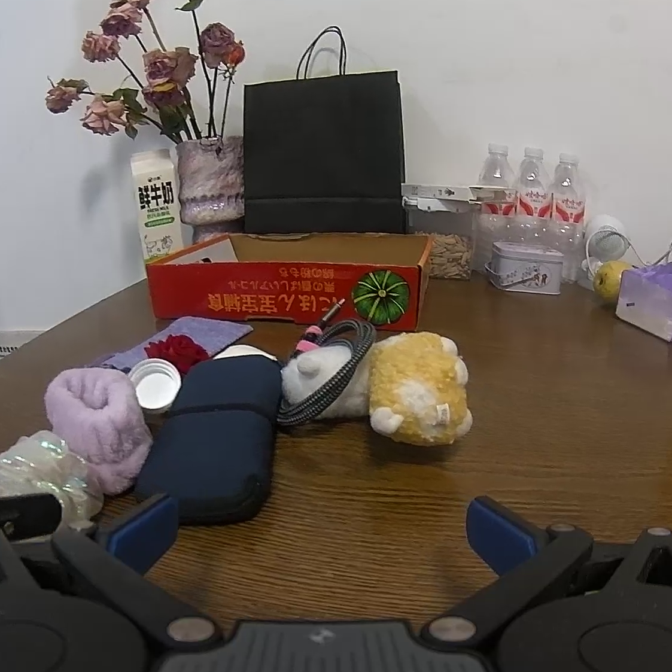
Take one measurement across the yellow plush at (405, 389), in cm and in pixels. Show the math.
Physical span ~ 5.2 cm
Edges: (370, 389), (465, 389)
Span in the image = 465 - 370 = 95 px
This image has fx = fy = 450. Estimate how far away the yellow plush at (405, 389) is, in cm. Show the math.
Distance from the camera = focal length * physical span / span in the image = 450 * 5.2 / 95 = 24.6 cm
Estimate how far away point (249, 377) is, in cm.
29.6
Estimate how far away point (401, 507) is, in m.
0.233
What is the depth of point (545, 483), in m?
0.243
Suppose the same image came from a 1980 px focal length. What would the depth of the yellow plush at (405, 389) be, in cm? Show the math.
Distance from the camera = focal length * physical span / span in the image = 1980 * 5.2 / 95 = 108.4 cm
